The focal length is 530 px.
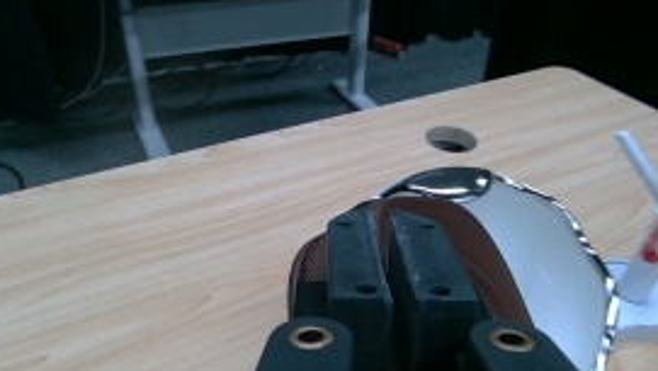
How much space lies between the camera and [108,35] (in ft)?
5.95

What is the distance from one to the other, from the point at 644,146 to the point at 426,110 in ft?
0.71

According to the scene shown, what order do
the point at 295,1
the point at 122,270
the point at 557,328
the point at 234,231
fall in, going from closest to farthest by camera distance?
1. the point at 557,328
2. the point at 122,270
3. the point at 234,231
4. the point at 295,1

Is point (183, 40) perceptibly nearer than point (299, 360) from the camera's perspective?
No

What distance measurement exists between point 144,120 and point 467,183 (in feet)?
5.22

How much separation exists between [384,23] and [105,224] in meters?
2.11

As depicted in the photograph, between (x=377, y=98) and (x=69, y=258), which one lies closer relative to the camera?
(x=69, y=258)

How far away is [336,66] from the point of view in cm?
227.6

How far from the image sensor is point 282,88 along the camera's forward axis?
208.9 cm

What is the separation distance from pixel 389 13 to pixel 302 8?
0.65 metres

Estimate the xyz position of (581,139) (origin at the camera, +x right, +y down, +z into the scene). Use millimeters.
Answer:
(250, -45, 526)

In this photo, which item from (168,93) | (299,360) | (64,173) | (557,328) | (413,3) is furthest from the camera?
(413,3)

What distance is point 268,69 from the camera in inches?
87.82

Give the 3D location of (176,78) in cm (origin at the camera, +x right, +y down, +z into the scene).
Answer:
(-60.2, -41.8, 210.8)

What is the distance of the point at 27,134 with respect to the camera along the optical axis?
5.720 feet

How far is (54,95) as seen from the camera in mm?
1482

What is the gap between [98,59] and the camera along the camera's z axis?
6.057 feet

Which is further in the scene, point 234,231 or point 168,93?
point 168,93

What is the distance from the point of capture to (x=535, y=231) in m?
0.27

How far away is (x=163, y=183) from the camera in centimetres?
43.6

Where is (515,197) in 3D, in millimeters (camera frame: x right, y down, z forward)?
(95, 6, 270)

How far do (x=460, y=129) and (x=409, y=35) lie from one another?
6.642 feet
